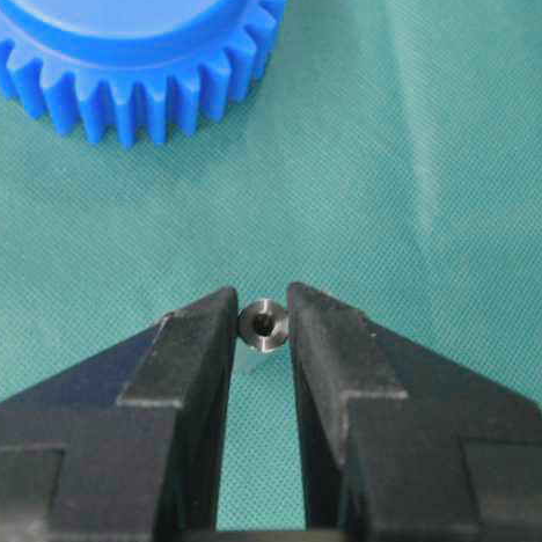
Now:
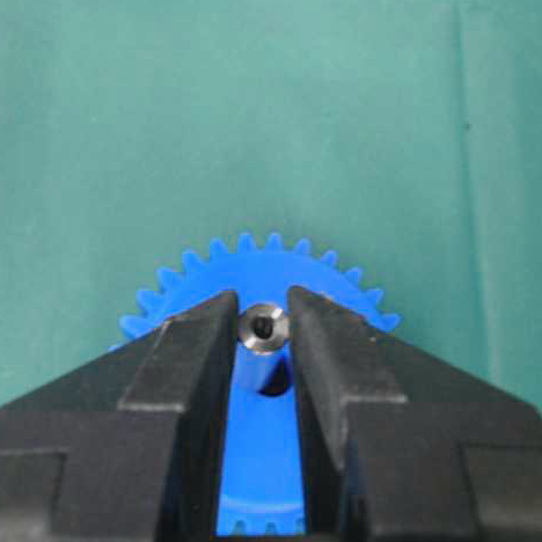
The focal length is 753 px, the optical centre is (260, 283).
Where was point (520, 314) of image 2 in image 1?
out of view
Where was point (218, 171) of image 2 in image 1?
out of view
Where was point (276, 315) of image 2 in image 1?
moved
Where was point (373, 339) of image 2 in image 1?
on the gripper
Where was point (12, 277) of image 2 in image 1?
out of view
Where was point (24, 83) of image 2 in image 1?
out of view
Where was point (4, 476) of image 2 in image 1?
on the gripper
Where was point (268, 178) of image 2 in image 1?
out of view
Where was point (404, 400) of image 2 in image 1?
on the gripper
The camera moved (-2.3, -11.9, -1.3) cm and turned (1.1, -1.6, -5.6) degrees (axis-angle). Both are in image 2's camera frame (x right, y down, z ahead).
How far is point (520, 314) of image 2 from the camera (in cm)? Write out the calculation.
In image 1: out of view, so can't triangulate
Depth by eye ≈ 25.4 cm
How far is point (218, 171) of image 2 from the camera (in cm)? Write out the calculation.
In image 1: out of view, so can't triangulate
Depth by eye ≈ 25.6 cm
